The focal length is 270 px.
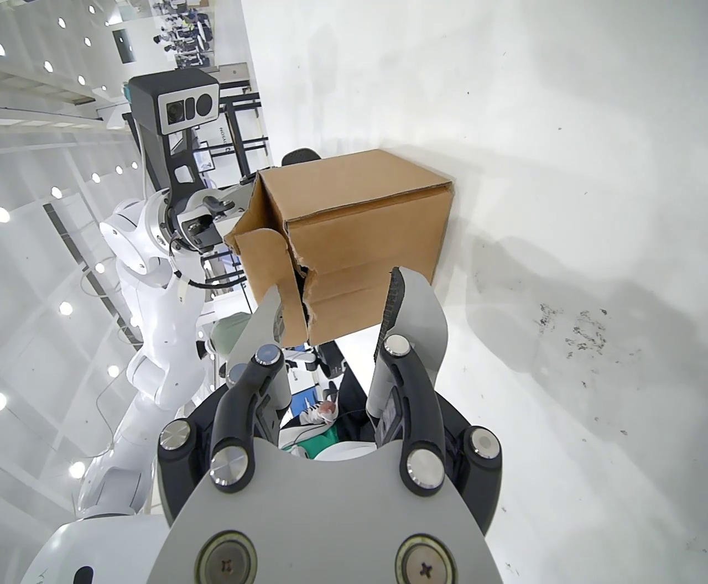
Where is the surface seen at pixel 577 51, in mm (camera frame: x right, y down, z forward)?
(67, -65, 61)

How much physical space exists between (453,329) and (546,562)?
0.440 ft

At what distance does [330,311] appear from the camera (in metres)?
0.15

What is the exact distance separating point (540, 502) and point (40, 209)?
5.61 metres

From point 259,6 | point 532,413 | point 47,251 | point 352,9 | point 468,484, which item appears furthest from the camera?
point 47,251

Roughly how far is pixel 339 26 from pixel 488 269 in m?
0.19

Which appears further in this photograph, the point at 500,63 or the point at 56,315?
the point at 56,315

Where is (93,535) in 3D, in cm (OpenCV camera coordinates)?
(-34.6, 35.3, 36.5)

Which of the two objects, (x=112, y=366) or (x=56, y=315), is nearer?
(x=56, y=315)

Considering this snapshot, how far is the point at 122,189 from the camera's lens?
487.5 cm

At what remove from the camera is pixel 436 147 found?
12.6 cm

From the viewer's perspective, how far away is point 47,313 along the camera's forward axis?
3.58 meters

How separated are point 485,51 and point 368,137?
10.5cm

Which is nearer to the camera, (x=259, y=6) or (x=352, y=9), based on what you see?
(x=352, y=9)

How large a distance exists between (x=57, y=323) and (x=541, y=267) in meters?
5.38

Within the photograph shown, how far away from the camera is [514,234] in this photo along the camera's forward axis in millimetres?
101

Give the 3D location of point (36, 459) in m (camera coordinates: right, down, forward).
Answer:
(-3.652, 2.062, 3.123)

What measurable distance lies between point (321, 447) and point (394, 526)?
119.1 cm

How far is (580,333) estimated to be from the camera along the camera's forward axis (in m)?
0.09

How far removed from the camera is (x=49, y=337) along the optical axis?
3571 mm

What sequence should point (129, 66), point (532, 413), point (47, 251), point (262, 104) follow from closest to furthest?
point (532, 413), point (262, 104), point (47, 251), point (129, 66)

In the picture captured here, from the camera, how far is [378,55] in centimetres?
14.3

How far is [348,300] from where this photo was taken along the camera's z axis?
144 millimetres
